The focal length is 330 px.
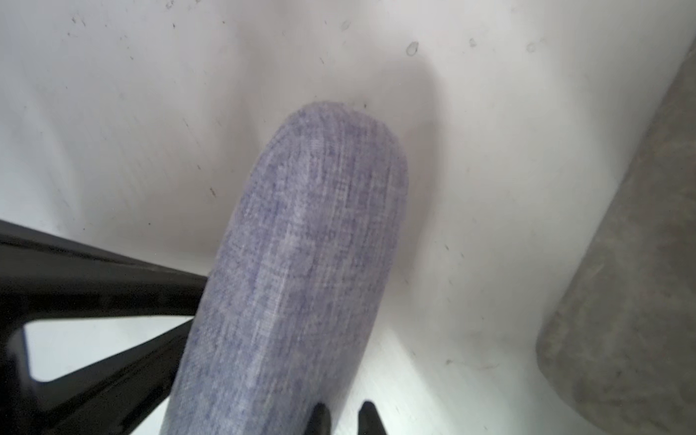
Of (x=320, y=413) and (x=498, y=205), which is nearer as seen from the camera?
(x=320, y=413)

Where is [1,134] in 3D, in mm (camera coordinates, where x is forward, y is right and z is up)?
(148, -158, 35)

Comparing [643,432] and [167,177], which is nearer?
[643,432]

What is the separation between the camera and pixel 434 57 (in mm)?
131

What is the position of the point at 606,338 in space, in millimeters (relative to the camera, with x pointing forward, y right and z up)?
(101, 77, -34)

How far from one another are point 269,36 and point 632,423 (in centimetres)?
17.4

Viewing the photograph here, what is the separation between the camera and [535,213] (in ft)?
0.423

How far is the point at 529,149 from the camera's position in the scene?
129 mm

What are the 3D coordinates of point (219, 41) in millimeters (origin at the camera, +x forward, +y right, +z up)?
(139, -54, 68)

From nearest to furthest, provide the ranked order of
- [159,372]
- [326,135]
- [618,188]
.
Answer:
[326,135]
[159,372]
[618,188]

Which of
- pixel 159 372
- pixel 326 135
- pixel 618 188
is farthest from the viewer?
pixel 618 188

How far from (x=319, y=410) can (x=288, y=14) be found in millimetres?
135

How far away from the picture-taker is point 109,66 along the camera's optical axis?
0.471 ft

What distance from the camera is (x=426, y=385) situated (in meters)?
0.134

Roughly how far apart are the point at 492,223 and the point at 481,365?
53 mm

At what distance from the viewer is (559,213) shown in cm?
12.8

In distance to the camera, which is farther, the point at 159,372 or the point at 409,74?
the point at 409,74

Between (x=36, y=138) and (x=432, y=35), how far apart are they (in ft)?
0.578

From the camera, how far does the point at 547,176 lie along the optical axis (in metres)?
0.128

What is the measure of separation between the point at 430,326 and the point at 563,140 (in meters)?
0.082

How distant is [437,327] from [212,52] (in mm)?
140

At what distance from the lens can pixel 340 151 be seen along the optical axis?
82 millimetres

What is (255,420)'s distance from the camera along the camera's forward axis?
8.0 cm
